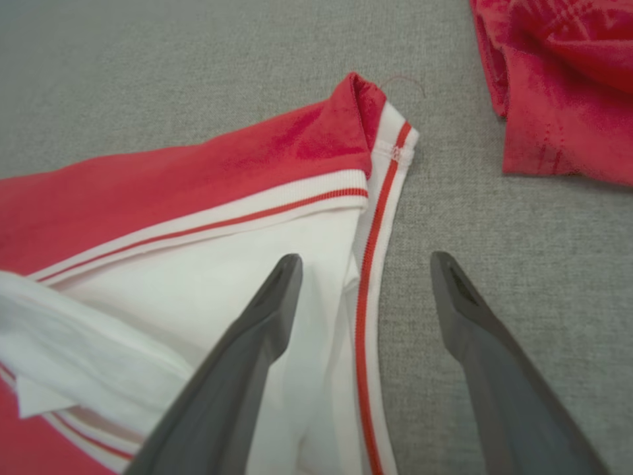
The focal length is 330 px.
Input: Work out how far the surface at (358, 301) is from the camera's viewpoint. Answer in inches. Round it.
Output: 4 inches.
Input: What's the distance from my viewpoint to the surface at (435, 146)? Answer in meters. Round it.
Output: 0.13 meters.
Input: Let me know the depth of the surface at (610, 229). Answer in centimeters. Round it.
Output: 10 centimeters.
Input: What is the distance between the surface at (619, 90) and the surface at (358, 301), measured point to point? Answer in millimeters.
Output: 116 millimeters.
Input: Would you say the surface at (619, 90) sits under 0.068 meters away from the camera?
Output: No.
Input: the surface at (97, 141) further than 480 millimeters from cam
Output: No.
